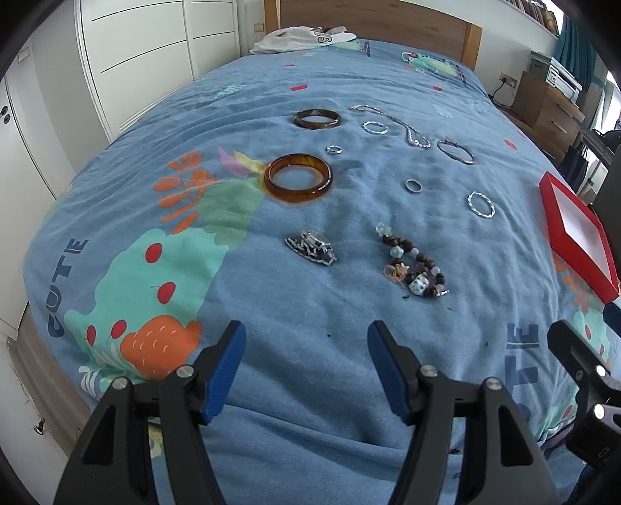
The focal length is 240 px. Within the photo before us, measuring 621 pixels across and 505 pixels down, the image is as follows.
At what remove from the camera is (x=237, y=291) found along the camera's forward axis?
18.1cm

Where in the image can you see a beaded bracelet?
(413, 264)

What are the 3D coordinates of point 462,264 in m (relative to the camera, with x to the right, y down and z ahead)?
(0.146, 0.002, 0.190)

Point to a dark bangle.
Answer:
(316,119)

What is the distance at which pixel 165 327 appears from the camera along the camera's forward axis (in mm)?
164

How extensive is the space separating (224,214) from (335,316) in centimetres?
14.8

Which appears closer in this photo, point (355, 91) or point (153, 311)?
point (153, 311)

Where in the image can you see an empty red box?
(578, 232)

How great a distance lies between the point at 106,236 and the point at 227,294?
20.5 centimetres

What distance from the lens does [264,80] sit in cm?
49.0

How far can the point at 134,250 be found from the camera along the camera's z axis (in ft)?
0.687

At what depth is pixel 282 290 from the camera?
18.4 cm

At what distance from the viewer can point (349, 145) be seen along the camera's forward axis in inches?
11.31

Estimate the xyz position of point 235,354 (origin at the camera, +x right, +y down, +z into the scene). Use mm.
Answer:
(-33, 42, 100)

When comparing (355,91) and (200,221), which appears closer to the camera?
(200,221)

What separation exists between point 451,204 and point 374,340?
0.209 metres

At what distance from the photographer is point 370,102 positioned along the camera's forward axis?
0.383 meters

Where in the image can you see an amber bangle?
(297,178)

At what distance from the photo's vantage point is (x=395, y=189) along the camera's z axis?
0.243 m

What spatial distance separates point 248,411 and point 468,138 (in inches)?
21.07

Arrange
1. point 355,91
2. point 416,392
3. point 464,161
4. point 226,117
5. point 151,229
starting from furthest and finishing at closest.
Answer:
point 355,91 > point 226,117 > point 464,161 > point 151,229 > point 416,392
